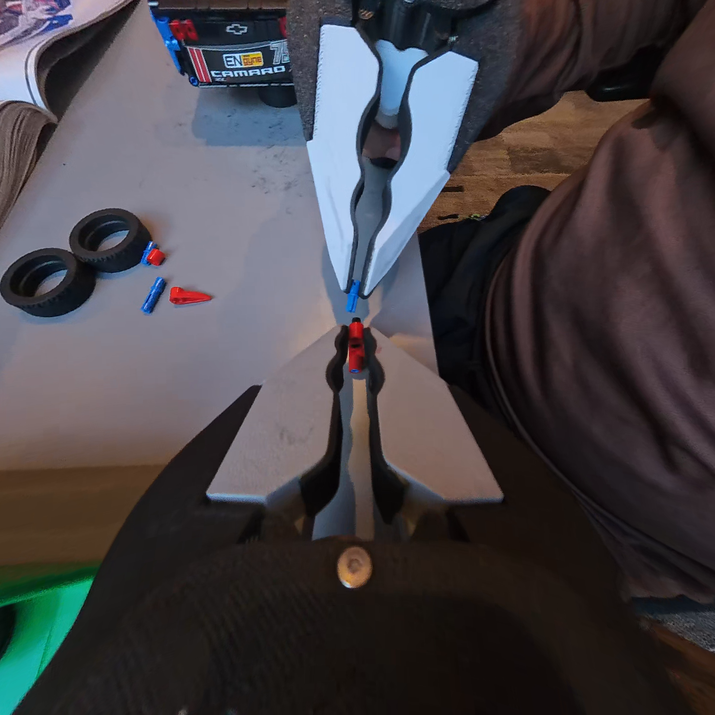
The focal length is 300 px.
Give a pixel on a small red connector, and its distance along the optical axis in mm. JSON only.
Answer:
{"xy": [356, 346], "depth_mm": 153}

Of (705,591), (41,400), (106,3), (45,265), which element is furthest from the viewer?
(106,3)

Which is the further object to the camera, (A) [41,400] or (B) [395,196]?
(A) [41,400]

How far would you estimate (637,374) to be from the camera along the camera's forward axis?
15.8 centimetres

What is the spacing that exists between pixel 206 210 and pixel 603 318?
0.268 metres

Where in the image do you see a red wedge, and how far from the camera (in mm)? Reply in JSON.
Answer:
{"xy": [189, 296], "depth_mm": 183}

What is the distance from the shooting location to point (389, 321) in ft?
0.601

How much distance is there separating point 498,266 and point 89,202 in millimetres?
333

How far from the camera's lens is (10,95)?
0.236 m

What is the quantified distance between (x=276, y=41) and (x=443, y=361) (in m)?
0.280

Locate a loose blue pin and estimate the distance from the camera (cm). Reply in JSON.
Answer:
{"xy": [153, 294], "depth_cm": 18.3}

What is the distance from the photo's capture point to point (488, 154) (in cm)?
124.4

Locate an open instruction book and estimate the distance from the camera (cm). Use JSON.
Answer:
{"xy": [23, 77], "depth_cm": 23.2}

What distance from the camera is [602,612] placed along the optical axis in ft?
0.158

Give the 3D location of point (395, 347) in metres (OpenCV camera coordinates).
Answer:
(0.015, -0.004, 0.114)

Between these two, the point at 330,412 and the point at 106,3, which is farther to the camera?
the point at 106,3

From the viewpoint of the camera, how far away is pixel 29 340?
0.177 meters

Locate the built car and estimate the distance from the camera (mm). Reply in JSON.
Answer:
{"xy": [232, 50], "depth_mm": 209}

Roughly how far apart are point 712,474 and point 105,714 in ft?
0.753

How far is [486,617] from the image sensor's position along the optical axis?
0.044 m

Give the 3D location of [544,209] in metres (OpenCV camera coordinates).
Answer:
(0.152, -0.120, 0.244)

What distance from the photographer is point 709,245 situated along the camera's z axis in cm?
14.2
